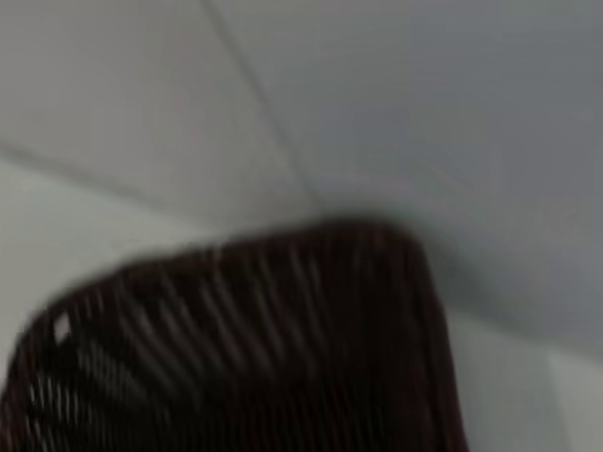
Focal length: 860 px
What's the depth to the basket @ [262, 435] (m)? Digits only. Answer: 0.464
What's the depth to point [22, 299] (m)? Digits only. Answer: 0.632
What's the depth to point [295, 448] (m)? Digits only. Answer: 0.452
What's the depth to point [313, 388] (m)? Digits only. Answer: 0.471
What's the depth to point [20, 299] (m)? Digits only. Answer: 0.632
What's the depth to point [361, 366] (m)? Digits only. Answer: 0.466
